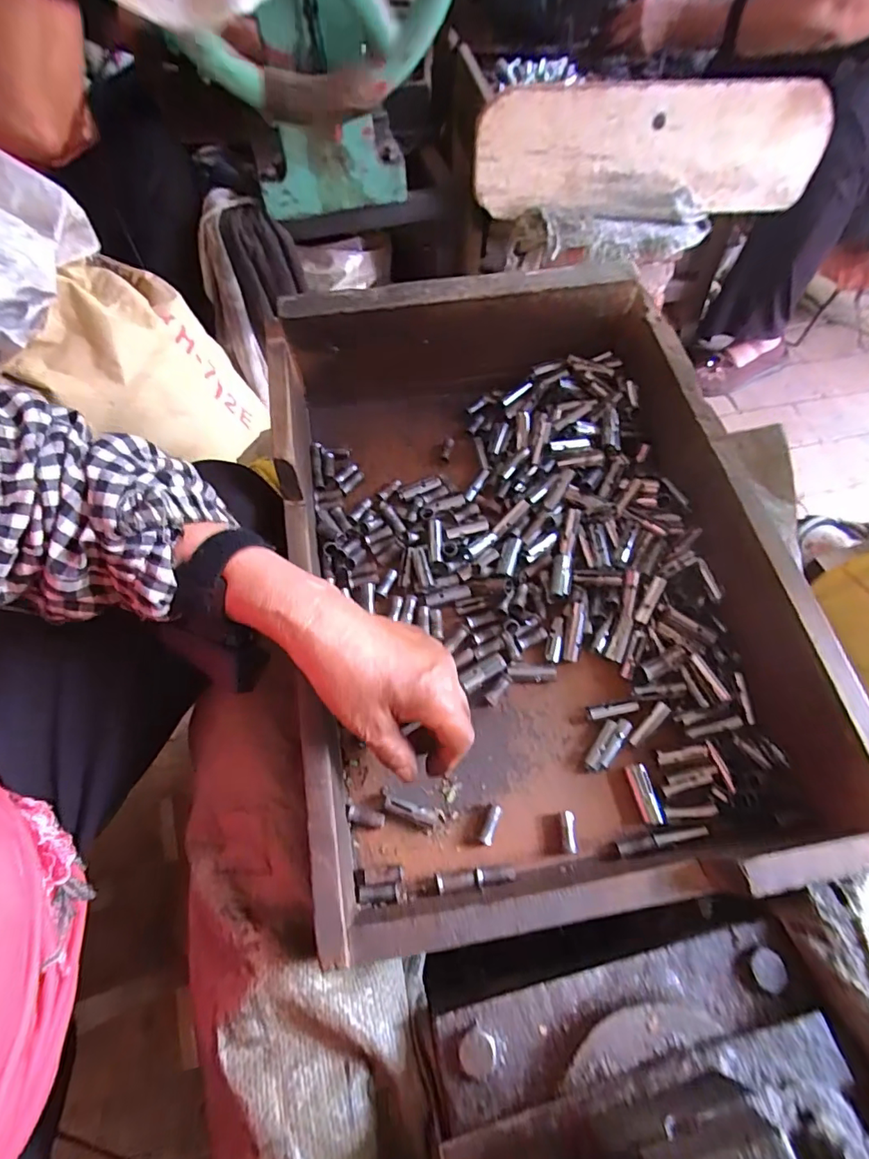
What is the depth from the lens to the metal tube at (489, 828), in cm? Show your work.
Edge pixels: (497, 804), (483, 846)
Actual size parallel to the image plane ≈ 3.0 cm
Size in pixels = √((497 − 483)² + (846 − 804)²) = 44 px
Focal length ≈ 510 px
Depth = focal length × actual size / size in pixels = 510 × 3.0 / 44 = 34.8 cm
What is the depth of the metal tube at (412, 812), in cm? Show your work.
Edge pixels: (382, 804), (442, 822)
Actual size parallel to the image plane ≈ 4.3 cm
Size in pixels = √((442 − 382)² + (822 − 804)²) = 63 px
Depth = focal length × actual size / size in pixels = 510 × 4.3 / 63 = 34.8 cm
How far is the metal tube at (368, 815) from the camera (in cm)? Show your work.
Edge pixels: (346, 813), (385, 821)
Actual size parallel to the image plane ≈ 2.7 cm
Size in pixels = √((385 − 346)² + (821 − 813)²) = 40 px
Depth = focal length × actual size / size in pixels = 510 × 2.7 / 40 = 34.4 cm
